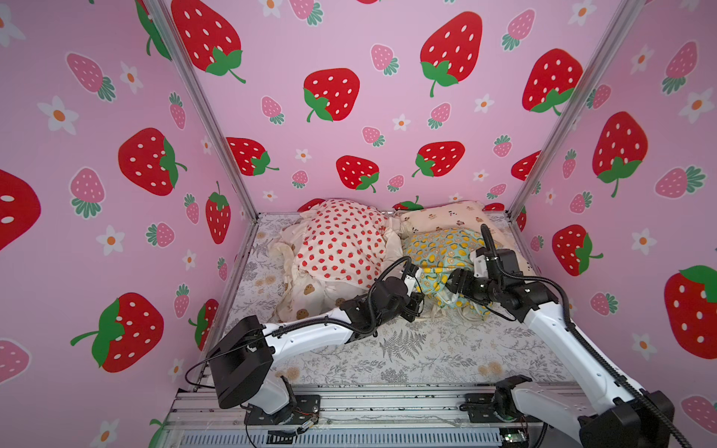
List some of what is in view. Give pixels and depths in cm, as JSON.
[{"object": "aluminium base rail", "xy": [350, 417], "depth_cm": 75.0}]
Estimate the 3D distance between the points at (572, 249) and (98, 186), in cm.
128.5
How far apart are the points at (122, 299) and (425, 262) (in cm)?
76.6
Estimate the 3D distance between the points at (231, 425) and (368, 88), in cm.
106.2
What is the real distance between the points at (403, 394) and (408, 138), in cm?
85.1
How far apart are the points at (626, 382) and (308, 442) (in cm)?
69.9
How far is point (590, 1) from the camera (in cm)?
70.7
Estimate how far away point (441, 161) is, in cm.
108.5
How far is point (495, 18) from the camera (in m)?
0.732
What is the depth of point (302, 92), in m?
0.885
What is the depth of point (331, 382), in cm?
80.8
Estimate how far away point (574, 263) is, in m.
0.902
